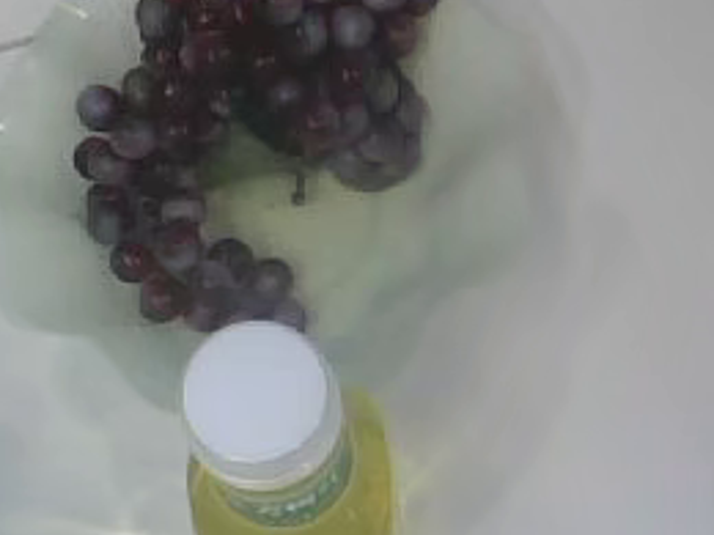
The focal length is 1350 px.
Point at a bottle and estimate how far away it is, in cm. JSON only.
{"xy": [289, 467], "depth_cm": 33.9}
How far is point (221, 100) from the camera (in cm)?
53.4
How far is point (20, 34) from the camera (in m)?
0.64
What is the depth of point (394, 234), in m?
0.57
